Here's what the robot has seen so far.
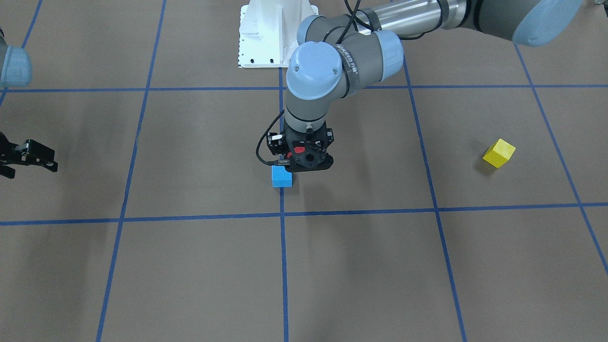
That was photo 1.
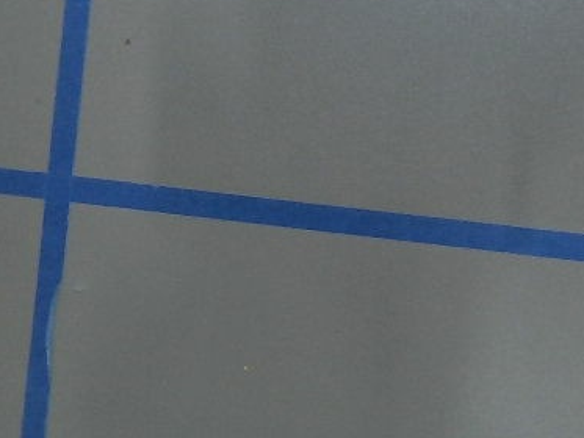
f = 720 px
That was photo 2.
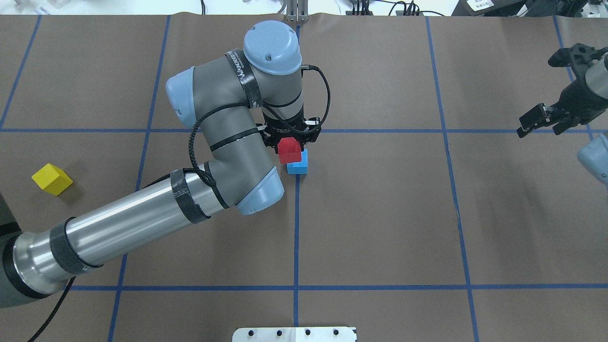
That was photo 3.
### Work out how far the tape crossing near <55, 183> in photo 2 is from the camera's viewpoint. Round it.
Approximately 29 cm.

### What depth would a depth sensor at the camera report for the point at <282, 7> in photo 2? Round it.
Approximately 27 cm.

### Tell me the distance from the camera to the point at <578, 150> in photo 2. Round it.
Approximately 26 cm.

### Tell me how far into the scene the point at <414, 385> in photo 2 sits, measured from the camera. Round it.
Approximately 27 cm.

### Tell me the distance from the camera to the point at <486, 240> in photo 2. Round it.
Approximately 27 cm.

